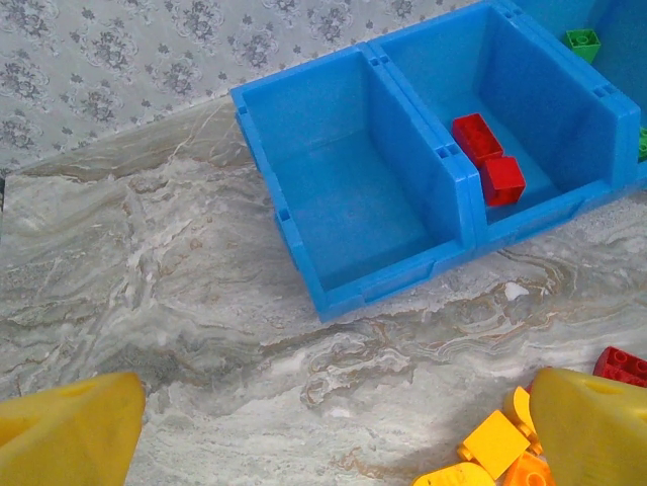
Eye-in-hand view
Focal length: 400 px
Q1. Scanning the image from right to left, would you reach the red lego at (x=475, y=137) after or before the gripper? Answer in JSON.
A1. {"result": "before"}

Q2. In standard image coordinates, is the x value of the yellow brick at (x=495, y=444) less than half the image width? Answer in JSON.
A2. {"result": "no"}

Q3. When the gripper slides sideways to push the red lego at (x=475, y=137), which side of the gripper leads, left or right, from the camera's view? Answer in JSON.
A3. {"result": "right"}

Q4. Suppose a lens blur is added that grows stronger with distance from the camera. Which of the yellow brick at (x=495, y=444) or the red lego at (x=475, y=137) would be more blurred? Answer in JSON.
A4. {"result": "the red lego"}

